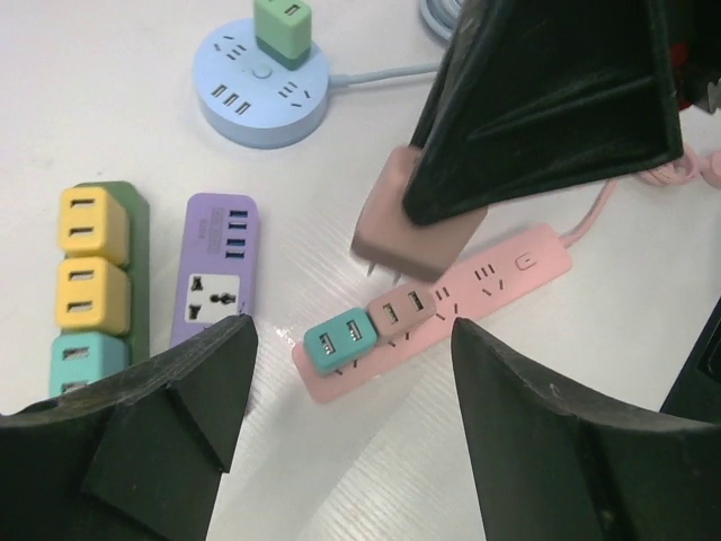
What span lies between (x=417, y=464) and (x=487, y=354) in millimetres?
241

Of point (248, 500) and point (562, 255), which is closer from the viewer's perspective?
point (248, 500)

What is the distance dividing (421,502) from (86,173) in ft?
1.15

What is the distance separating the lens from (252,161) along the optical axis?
1.182 feet

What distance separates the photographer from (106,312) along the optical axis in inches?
9.61

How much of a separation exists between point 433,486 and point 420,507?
17mm

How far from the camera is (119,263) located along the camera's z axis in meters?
0.28

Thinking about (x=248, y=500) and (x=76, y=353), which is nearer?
(x=76, y=353)

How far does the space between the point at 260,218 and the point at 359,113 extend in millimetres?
131

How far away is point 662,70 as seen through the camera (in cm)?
10.2

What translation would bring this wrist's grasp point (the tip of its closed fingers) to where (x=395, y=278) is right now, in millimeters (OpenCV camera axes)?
(28, -13, 197)

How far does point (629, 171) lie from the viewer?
0.12 m

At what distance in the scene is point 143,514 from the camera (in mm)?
77

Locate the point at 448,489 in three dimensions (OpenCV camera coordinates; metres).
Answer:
(0.060, 0.154, 0.313)

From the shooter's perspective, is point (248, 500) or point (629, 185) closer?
point (248, 500)

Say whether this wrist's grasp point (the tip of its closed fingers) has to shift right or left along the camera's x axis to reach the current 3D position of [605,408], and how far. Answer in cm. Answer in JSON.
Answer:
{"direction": "right", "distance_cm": 4.5}

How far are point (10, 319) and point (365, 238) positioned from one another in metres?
0.29

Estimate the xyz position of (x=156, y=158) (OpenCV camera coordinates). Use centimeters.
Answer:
(-16.7, -9.3, 34.9)

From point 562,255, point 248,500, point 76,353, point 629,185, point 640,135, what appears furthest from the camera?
point 629,185

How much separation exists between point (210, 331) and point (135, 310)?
19.8 cm

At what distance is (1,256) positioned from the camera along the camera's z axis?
312 millimetres

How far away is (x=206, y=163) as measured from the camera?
13.95 inches

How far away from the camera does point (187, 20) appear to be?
1.275 feet

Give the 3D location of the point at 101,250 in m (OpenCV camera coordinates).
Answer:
(-0.153, -0.014, 0.254)

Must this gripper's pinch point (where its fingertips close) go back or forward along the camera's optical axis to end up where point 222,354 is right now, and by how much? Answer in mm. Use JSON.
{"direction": "back", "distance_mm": 35}

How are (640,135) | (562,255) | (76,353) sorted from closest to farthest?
1. (640,135)
2. (76,353)
3. (562,255)

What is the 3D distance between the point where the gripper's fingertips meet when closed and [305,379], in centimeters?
15.8
